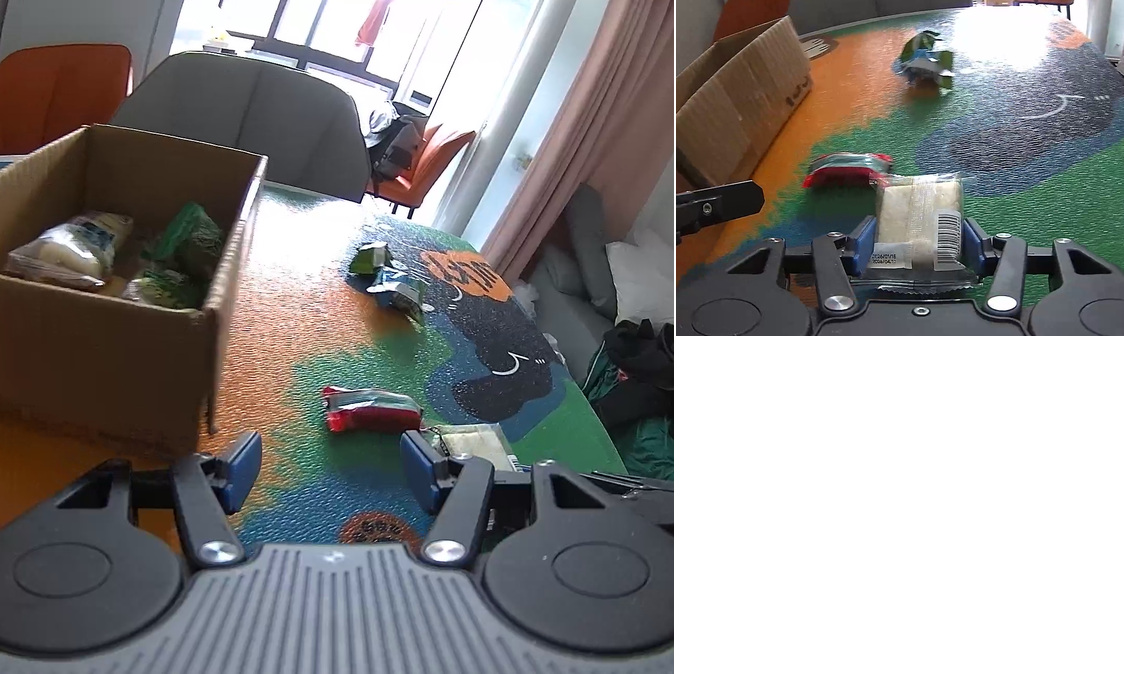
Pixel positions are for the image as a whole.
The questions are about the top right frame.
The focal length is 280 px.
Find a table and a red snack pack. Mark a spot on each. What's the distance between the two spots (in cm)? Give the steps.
Table: pixel (1043, 152), depth ≈ 20.2 cm
Red snack pack: pixel (848, 169), depth ≈ 20.2 cm
Gap in the image plane ≈ 15.0 cm
Depth gap = 20.2 − 20.2 = 0.0 cm
Total distance = √(gap in the image plane² + depth gap²) = √(15.0² + 0.0²) = 15.0 cm
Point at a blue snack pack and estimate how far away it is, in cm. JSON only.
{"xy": [926, 61], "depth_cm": 27.2}
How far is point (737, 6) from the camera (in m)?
0.767
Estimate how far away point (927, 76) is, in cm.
28.0
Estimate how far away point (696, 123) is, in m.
0.163
